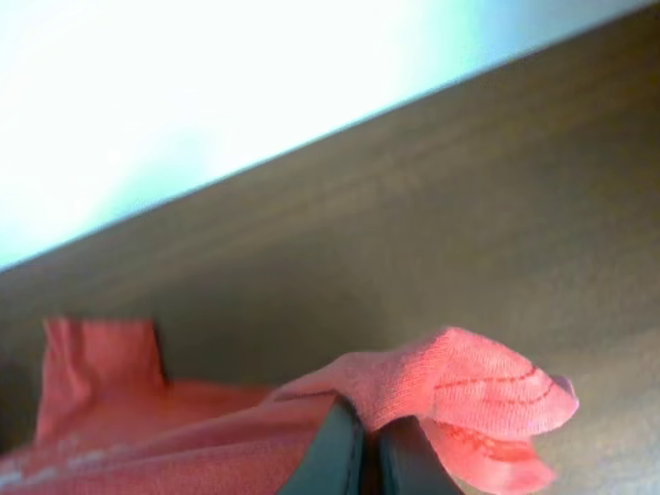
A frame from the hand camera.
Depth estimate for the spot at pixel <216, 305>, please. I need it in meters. Approx. 0.637 meters
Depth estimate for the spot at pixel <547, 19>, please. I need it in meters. Approx. 0.594 meters
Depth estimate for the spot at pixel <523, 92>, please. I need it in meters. Approx. 0.620 meters
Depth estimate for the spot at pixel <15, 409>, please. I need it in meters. Approx. 0.672 meters
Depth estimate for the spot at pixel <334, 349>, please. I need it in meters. Approx. 0.557 meters
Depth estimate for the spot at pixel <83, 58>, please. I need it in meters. Approx. 0.511 meters
